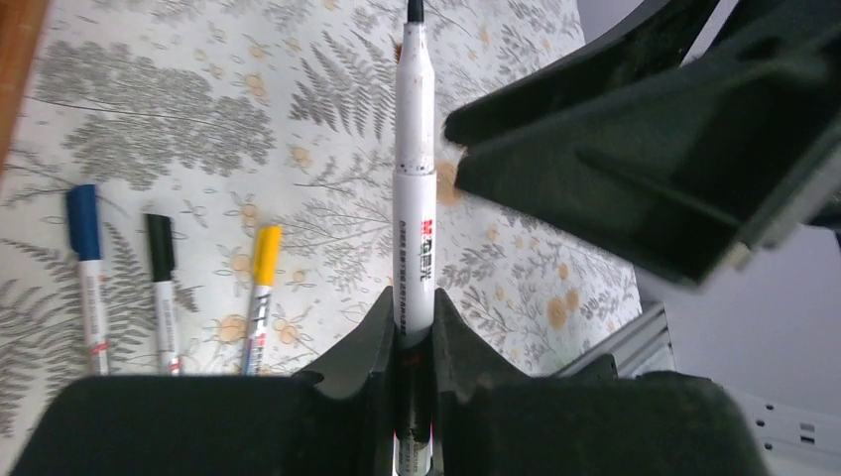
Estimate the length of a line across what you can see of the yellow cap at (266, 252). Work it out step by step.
True size ≈ 4.1 cm
Edges: (260, 285), (271, 226)
Size in the image = √((271 − 260)² + (285 − 226)²) = 60 px
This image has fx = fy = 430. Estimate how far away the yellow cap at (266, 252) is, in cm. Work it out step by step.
Distance = focal length × true size ÷ size in the image = 430 × 4.1 ÷ 60 = 29.4 cm
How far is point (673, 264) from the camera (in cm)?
13.8
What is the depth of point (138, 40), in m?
0.26
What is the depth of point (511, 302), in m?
0.46
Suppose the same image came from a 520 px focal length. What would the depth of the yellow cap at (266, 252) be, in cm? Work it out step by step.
Distance = focal length × true size ÷ size in the image = 520 × 4.1 ÷ 60 = 35.5 cm
